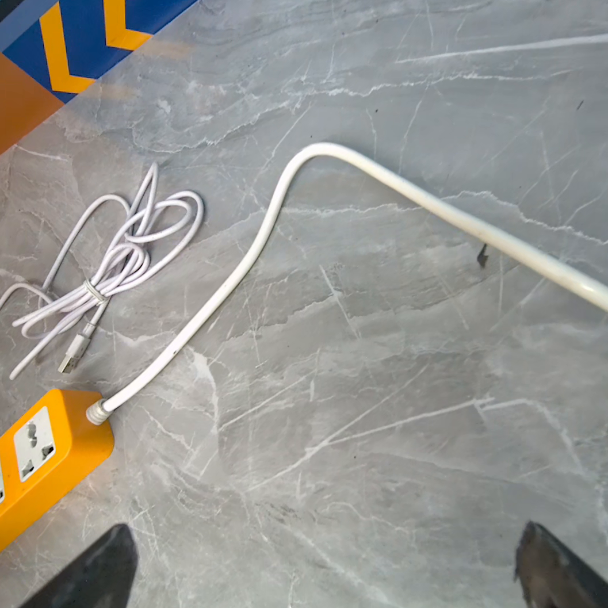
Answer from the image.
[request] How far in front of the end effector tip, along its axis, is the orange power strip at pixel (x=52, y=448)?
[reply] 0.128 m
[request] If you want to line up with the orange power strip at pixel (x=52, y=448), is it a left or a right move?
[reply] left
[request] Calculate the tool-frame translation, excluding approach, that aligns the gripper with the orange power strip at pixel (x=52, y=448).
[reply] 0.181 m left, 0.093 m down
